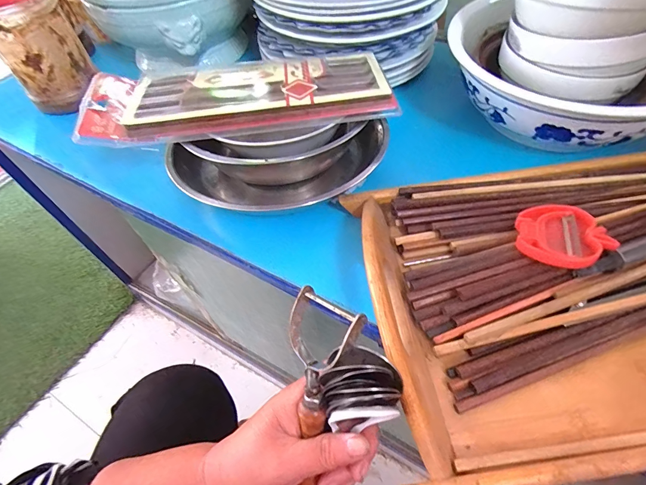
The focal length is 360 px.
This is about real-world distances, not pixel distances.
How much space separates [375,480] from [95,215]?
2.746 ft

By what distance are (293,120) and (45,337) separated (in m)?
1.091

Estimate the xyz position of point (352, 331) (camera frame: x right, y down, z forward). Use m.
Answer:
(0.017, 0.052, 0.208)

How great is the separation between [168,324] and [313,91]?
873 millimetres

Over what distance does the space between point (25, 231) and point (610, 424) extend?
1.665 metres

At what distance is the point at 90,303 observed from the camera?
1084mm

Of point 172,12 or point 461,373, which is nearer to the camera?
point 461,373

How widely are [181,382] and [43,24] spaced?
1.580ft

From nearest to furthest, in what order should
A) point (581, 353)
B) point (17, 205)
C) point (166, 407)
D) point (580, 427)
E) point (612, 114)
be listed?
point (580, 427), point (581, 353), point (612, 114), point (166, 407), point (17, 205)

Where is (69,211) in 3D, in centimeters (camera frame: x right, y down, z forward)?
(-54.7, -6.5, 79.7)

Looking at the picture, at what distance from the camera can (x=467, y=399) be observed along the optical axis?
238mm

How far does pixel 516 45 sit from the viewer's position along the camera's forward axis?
0.367 m

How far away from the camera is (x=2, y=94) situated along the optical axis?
1.890ft

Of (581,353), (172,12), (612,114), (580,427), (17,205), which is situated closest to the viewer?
(580,427)

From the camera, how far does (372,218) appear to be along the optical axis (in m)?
0.316

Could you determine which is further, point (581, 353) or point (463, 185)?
point (463, 185)

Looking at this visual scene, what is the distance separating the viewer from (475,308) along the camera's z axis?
265 millimetres

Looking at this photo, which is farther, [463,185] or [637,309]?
[463,185]

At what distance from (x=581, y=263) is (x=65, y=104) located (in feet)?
2.100

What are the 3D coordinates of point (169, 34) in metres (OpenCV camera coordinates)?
(-0.201, -0.272, 0.487)

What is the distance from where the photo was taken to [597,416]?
0.759ft

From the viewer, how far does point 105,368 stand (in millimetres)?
986

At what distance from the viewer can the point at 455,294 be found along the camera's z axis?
10.95 inches
